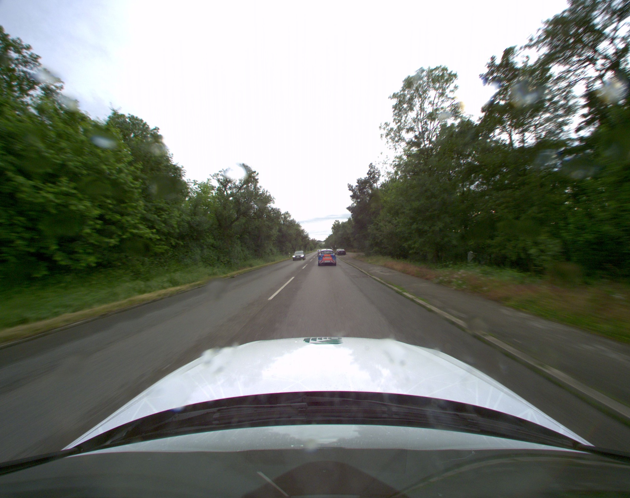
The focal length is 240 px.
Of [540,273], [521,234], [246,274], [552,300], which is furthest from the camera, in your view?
[246,274]

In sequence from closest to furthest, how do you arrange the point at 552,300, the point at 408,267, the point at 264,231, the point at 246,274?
the point at 552,300, the point at 408,267, the point at 246,274, the point at 264,231

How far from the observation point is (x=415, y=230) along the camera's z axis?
13795 mm

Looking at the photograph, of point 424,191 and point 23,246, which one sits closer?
point 23,246

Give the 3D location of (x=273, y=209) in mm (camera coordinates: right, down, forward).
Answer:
(-6975, -5776, 36019)

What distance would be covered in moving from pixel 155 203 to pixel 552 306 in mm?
17969

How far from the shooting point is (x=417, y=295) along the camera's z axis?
706 centimetres

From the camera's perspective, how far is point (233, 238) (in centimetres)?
2469

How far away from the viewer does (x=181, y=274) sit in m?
13.6

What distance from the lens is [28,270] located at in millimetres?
8683

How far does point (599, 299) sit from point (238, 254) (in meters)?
23.5

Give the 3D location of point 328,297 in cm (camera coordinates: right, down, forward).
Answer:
(29, 155, 746)

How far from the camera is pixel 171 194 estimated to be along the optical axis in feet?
53.7

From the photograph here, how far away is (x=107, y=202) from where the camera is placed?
12.3 metres

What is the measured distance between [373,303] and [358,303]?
0.43 meters

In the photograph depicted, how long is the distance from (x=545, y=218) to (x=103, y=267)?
67.6ft

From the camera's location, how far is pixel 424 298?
6.78 meters

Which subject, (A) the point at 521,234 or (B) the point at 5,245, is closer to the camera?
(B) the point at 5,245

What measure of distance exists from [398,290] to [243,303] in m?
5.16

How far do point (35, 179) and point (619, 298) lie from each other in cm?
1741

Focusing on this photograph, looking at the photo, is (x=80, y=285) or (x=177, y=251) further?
(x=177, y=251)

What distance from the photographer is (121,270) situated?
11.7m

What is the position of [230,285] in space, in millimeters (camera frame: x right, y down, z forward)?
(-4284, 1793, 11339)
